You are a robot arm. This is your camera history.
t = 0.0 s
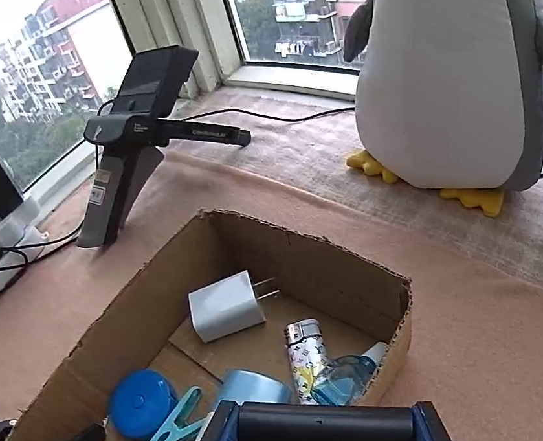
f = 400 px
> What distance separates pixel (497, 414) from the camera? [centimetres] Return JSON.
{"estimate_cm": 18.7}
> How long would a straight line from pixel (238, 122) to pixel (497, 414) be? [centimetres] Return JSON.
{"estimate_cm": 45.0}
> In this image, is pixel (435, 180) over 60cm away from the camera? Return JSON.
{"estimate": false}
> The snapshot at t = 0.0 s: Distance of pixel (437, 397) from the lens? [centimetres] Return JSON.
{"estimate_cm": 20.7}
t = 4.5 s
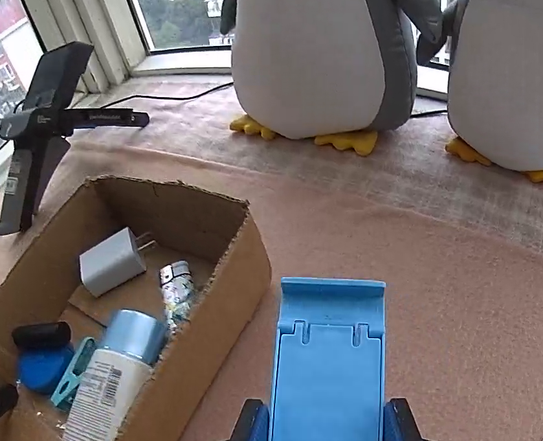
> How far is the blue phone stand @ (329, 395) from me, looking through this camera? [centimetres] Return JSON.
{"estimate_cm": 10.8}
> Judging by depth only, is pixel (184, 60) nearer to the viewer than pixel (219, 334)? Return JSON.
{"estimate": false}
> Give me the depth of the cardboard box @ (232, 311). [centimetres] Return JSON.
{"estimate_cm": 22.2}
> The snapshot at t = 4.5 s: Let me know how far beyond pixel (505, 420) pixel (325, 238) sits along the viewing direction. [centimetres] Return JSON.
{"estimate_cm": 11.7}
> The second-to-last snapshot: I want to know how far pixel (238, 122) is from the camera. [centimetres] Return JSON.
{"estimate_cm": 52.1}
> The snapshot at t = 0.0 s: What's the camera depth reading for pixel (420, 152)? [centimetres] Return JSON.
{"estimate_cm": 31.5}
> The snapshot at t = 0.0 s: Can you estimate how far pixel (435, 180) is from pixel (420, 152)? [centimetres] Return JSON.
{"estimate_cm": 2.9}
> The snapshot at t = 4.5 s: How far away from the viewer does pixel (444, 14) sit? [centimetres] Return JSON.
{"estimate_cm": 27.3}
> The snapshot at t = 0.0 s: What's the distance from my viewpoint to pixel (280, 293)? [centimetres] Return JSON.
{"estimate_cm": 28.7}
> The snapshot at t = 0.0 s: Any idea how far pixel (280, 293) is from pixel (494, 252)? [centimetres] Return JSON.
{"estimate_cm": 16.9}
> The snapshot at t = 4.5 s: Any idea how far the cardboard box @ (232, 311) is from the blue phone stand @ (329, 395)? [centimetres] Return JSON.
{"estimate_cm": 12.0}
